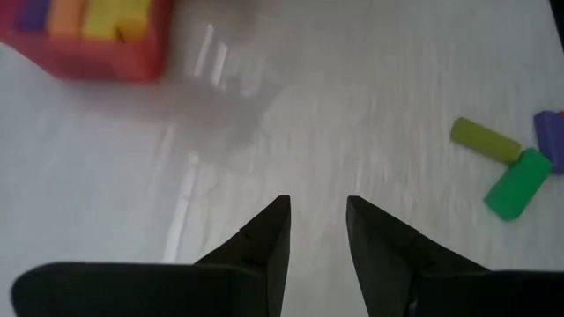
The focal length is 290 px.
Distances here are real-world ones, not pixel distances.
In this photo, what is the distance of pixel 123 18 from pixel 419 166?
322 mm

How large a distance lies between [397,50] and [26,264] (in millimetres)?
439

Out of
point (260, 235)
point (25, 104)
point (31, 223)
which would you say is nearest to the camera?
point (260, 235)

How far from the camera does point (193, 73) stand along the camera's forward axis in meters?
0.310

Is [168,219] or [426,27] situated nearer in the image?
[168,219]

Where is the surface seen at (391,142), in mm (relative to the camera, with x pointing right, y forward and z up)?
(118, 314, 21)

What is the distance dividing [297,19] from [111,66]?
0.726 feet

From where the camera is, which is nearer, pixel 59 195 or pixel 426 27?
pixel 59 195

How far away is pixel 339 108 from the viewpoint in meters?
0.320

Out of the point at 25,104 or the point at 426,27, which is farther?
the point at 426,27

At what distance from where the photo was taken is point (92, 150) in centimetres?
26.6

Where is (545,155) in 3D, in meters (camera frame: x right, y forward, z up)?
(0.303, 0.327, 0.007)

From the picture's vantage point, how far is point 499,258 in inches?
11.15

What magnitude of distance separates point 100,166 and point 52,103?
0.280ft

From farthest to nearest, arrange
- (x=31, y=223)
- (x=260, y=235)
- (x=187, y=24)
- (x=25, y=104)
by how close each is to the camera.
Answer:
(x=187, y=24) → (x=25, y=104) → (x=31, y=223) → (x=260, y=235)

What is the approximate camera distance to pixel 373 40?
365 millimetres

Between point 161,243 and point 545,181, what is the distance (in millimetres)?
413

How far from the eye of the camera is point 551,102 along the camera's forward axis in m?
0.369

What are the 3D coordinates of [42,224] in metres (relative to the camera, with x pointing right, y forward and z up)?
(-0.204, 0.238, -0.054)

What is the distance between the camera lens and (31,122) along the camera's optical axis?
26.6cm

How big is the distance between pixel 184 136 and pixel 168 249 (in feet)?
0.353

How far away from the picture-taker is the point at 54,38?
0.227 m

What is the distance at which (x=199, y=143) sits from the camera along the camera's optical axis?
283 mm
